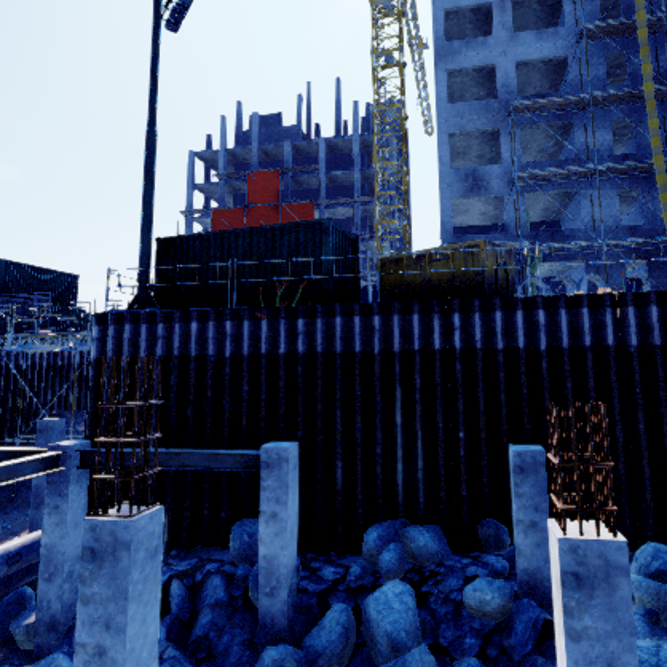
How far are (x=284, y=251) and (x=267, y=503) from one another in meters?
7.13

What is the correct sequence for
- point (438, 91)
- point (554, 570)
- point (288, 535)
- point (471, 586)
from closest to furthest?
point (554, 570) < point (471, 586) < point (288, 535) < point (438, 91)

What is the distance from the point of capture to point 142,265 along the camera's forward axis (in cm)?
1552

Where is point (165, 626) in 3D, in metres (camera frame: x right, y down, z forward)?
(-3.48, 6.08, 11.71)

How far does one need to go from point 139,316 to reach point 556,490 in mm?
12447

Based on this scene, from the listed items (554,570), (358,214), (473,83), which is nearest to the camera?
(554,570)

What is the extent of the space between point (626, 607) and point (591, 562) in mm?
448

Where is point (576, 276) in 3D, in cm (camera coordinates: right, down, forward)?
(1500, -356, 3014)

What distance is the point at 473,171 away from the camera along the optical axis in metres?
27.9

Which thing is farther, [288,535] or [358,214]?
[358,214]

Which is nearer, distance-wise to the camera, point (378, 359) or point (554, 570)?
point (554, 570)

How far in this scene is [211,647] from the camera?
1087 centimetres

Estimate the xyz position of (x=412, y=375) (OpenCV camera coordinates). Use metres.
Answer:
(1.99, 0.99, 12.67)

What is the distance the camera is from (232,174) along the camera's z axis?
5709 centimetres

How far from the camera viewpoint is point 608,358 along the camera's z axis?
37.6 ft

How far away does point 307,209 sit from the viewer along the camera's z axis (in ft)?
177

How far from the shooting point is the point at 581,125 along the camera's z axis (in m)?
26.5

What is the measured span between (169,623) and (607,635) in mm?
9758

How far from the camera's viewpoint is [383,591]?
10.1 metres

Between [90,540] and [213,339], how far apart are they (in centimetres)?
826

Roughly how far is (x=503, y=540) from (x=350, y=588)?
137 inches

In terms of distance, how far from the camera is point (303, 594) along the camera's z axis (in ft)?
37.3

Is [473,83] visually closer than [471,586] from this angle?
No
